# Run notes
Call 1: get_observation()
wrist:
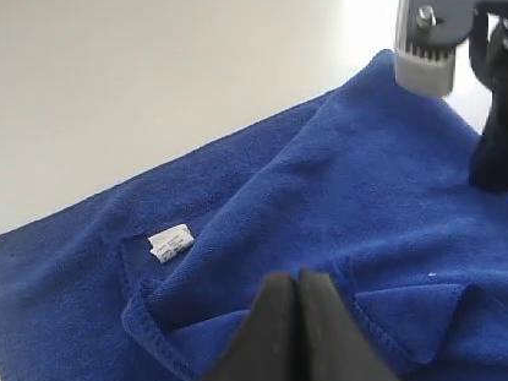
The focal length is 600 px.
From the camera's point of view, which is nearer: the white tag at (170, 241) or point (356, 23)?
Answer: the white tag at (170, 241)
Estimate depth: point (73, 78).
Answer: 515 millimetres
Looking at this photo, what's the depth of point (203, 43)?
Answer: 543 millimetres
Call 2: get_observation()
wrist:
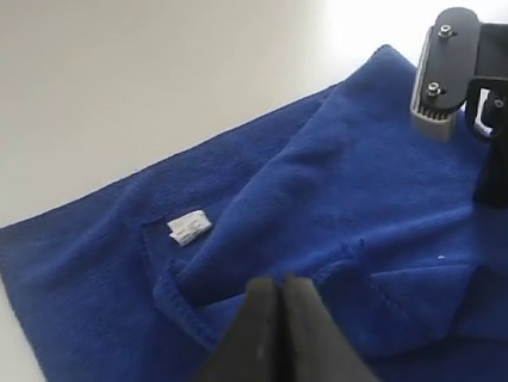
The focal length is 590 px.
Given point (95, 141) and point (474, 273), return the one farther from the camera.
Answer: point (95, 141)
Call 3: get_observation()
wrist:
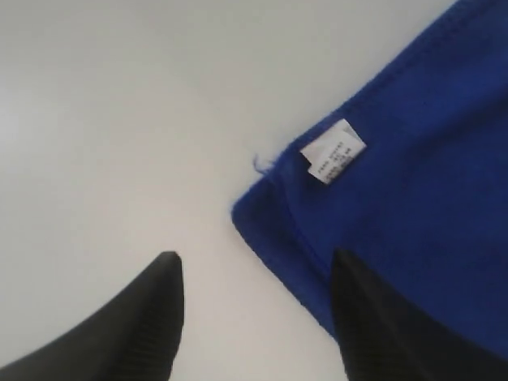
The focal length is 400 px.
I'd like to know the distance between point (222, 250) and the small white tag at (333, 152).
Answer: 77 millimetres
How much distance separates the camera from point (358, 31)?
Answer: 193 millimetres
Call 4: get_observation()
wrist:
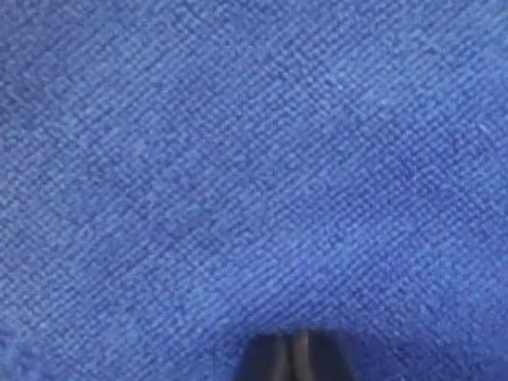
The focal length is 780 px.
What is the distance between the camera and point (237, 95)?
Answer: 111 millimetres
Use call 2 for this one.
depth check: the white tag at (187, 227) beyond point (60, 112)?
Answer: no
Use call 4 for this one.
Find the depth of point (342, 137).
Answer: 111 millimetres
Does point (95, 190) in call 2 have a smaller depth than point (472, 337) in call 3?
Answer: no
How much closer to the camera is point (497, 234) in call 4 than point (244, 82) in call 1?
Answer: 394 millimetres
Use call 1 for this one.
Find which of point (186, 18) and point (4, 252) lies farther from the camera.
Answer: point (186, 18)
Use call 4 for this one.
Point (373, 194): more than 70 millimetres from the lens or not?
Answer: yes
